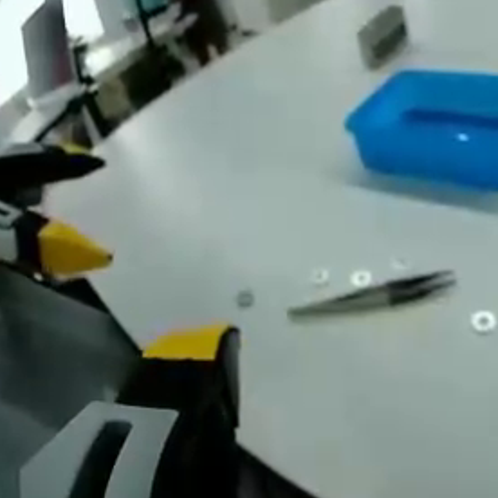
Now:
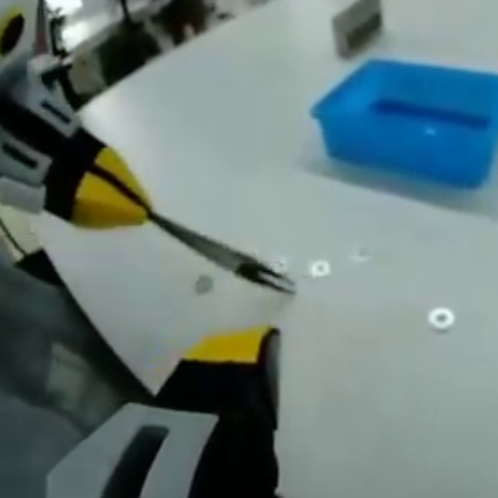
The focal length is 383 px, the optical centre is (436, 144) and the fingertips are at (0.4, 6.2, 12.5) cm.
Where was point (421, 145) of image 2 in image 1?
[454, 151]
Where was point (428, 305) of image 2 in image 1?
[470, 309]
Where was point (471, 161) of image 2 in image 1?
out of view
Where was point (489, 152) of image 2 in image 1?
out of view
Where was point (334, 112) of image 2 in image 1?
[367, 124]
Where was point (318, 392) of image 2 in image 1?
[361, 400]
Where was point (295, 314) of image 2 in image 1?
[335, 325]
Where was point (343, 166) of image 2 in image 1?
[379, 177]
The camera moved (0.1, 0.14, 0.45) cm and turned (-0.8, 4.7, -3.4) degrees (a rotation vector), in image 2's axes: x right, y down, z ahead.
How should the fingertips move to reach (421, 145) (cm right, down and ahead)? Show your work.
In image 1: (454, 151)
Lens distortion: small
Without the rotation = (454, 151) rotated by (0.8, -4.7, 3.4) degrees = (422, 146)
Disparity in x = 422 - 421 = 1 px, too small to triangulate
Depth ≈ 32.4 cm
Right of the camera = (x - centre x) · depth / focal length = (421 - 436) · 32.4 / 383 = -1.3 cm
Down from the camera = (y - centre y) · depth / focal length = (145 - 144) · 32.4 / 383 = 0.1 cm
Offset = (right, down, depth) - fingertips = (-1.3, 0.1, 32.4) - (0.4, 6.2, 12.5) = (-1.7, -6.1, 19.9) cm
Would closing now pinch that exact spot? no
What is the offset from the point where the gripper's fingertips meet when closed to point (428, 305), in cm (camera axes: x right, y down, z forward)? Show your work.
In image 1: (470, 309)
Lens distortion: too large to triangulate
Depth ≈ 23.8 cm
Right of the camera ≈ -0.5 cm
Down from the camera ≈ 10.6 cm
Offset = (right, down, depth) - fingertips = (-0.5, 10.6, 23.8) - (0.4, 6.2, 12.5) = (-0.9, 4.4, 11.3) cm
Would closing now pinch that exact spot? no
